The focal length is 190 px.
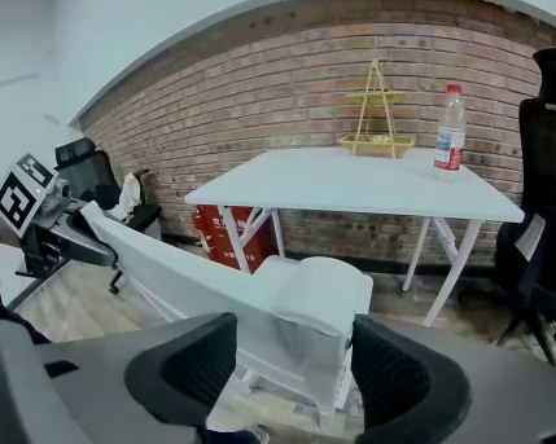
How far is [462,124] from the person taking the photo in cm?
29.5

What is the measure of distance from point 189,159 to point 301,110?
0.798 m

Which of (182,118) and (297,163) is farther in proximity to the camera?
(182,118)

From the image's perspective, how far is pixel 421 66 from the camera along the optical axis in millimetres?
541

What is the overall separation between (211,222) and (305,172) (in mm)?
761

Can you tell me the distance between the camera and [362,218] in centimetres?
98.5

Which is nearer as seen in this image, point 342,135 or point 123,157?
point 342,135

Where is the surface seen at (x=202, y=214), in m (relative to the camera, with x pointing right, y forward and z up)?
(-0.479, 1.217, 0.049)

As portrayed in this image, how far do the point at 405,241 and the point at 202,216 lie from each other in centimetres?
121.4

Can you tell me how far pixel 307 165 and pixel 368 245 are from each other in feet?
2.246

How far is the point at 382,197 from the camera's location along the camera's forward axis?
35.1cm

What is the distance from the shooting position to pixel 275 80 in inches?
31.40

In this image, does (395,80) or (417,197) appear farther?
(395,80)

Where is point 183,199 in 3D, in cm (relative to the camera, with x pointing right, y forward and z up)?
(-72.9, 144.0, 16.8)

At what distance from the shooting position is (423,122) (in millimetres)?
649

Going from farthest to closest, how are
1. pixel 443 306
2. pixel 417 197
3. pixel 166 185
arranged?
1. pixel 166 185
2. pixel 443 306
3. pixel 417 197

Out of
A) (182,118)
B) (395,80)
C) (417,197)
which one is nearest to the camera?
(417,197)

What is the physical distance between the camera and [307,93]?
30.67 inches

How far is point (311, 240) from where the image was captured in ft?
3.890

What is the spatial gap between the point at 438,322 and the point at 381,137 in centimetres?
92.8

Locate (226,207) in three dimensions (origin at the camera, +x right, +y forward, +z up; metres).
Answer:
(-0.167, 0.622, 0.046)

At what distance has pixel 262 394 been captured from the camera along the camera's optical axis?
2.230 ft

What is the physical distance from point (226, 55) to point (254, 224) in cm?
86.7
